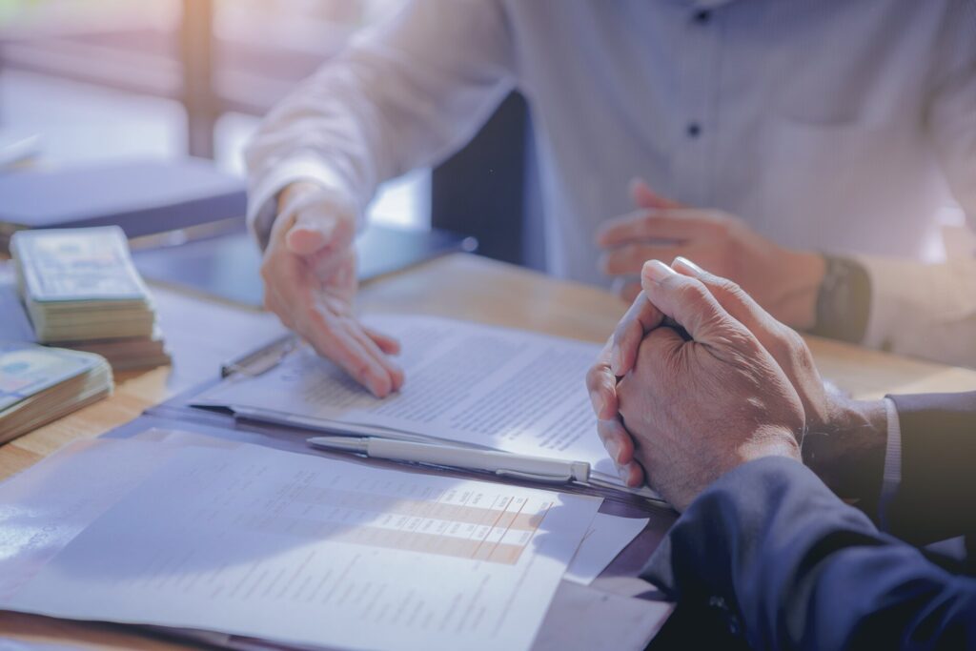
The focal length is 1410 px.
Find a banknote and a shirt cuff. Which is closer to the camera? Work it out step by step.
Banknote: pixel (77, 266), depth ≈ 88.6 cm
Shirt cuff: pixel (890, 461), depth ≈ 72.5 cm
Depths: 72.5 < 88.6
Closer to the camera: shirt cuff
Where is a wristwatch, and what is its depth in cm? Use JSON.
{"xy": [843, 300], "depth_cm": 96.4}
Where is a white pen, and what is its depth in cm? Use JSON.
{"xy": [457, 457], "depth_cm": 72.3}
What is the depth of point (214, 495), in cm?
68.9
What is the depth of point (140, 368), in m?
0.851
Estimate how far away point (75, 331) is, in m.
0.841
